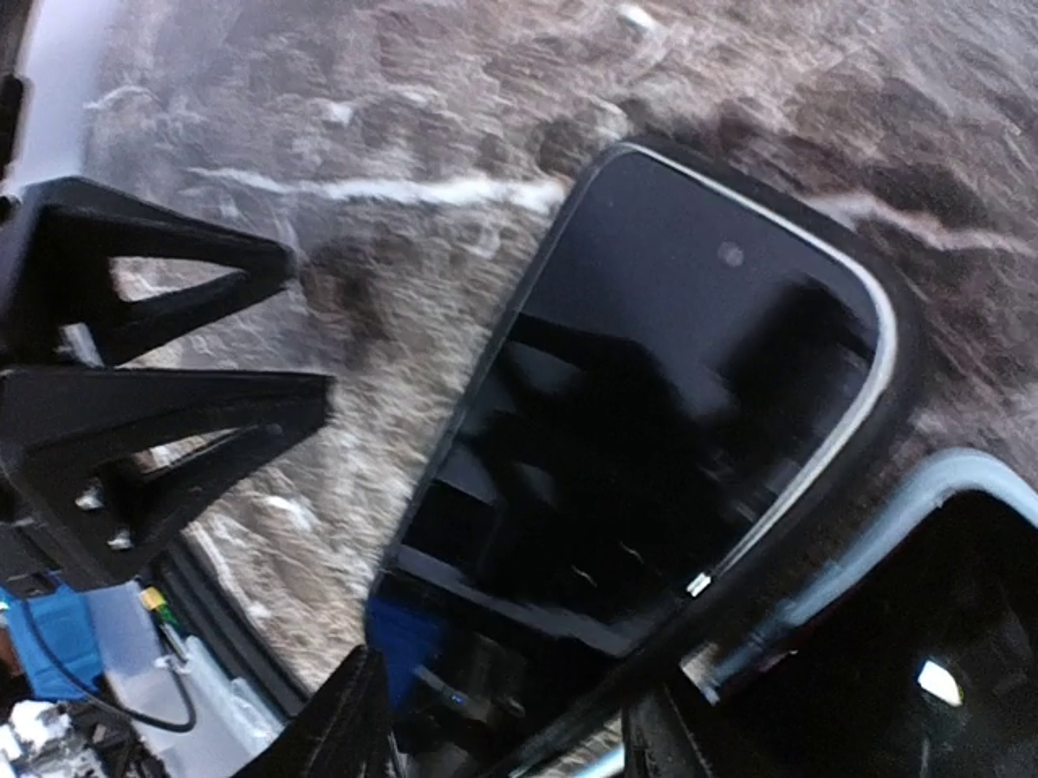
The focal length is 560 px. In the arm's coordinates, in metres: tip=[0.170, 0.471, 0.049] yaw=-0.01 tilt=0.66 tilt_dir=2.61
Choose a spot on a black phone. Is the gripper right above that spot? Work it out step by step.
Black phone: pixel (910, 679)
Where the gripper would land: (539, 644)
Error right in the image ≈ 0.072 m
Error up in the image ≈ 0.003 m
Image right, in the arm's axes = (cos(yaw), sin(yaw)) = (cos(-0.01), sin(-0.01)) = (1.000, -0.010)
Image up, in the arm's axes = (-sin(yaw), cos(yaw)) = (0.010, 1.000)
Move = error right × image right + error up × image up = 0.072 × (1.000, -0.010) + 0.003 × (0.010, 1.000) = (0.072, 0.002) m
Target = tip + move = (0.170, 0.471) + (0.072, 0.002) = (0.242, 0.473) m
Distance to move = √(0.072² + 0.002²) = 0.072 m
Lined up (within 0.02 m)? 0.072 ≥ 0.02, so no
